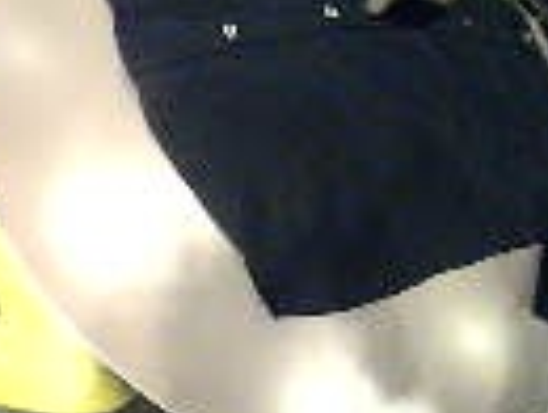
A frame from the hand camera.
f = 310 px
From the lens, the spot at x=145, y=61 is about 243 millimetres away.
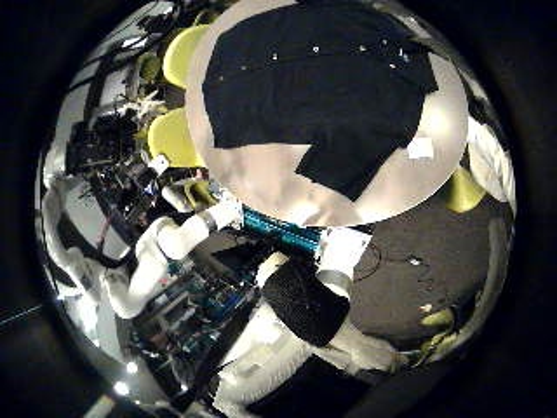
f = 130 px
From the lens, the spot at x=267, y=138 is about 288 millimetres away.
